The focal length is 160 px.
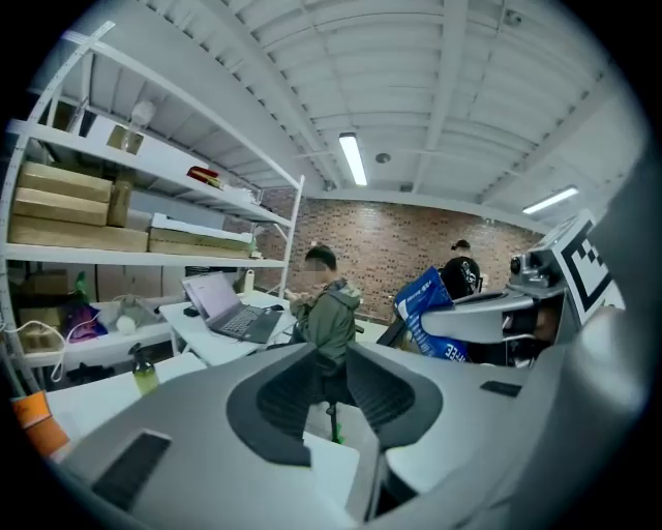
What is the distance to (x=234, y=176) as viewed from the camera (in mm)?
1656

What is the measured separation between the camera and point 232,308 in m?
0.854

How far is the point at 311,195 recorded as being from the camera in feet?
14.444

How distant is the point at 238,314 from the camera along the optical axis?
0.817 metres

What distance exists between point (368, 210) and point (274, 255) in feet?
10.526

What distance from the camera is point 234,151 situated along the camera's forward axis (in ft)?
3.694

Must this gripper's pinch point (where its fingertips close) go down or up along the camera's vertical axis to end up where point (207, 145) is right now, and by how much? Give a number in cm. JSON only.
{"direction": "up", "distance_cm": 114.8}

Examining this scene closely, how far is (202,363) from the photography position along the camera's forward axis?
39.1 centimetres

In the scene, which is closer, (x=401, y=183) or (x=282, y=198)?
(x=401, y=183)

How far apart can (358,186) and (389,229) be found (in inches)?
60.03

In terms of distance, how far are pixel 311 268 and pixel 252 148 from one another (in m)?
1.167

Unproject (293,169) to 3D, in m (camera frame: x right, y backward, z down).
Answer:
(-0.871, -3.128, -2.142)

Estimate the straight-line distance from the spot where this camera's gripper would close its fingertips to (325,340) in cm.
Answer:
91.1

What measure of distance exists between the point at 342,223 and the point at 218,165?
3276 millimetres

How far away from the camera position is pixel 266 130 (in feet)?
6.807

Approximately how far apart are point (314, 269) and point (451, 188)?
415.3 centimetres

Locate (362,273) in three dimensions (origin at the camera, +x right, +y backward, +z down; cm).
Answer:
(79.7, -403.2, 24.1)

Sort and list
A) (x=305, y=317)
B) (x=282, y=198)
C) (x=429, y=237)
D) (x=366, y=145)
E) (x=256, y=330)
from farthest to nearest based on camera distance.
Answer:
(x=282, y=198) → (x=429, y=237) → (x=366, y=145) → (x=305, y=317) → (x=256, y=330)

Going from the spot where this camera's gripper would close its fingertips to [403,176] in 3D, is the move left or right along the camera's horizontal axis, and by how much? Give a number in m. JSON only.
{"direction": "right", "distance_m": 1.702}

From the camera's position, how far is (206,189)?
0.791m

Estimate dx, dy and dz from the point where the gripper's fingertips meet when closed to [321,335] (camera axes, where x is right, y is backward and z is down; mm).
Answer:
(-75, -798, 385)

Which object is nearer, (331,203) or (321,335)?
(321,335)

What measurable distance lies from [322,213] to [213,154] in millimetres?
3438

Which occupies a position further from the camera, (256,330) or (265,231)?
(265,231)

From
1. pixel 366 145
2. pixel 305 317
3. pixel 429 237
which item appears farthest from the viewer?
pixel 429 237

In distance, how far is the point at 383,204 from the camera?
3.888 metres

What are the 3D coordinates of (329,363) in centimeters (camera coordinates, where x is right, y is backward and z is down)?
(-1.7, -90.9, 64.2)
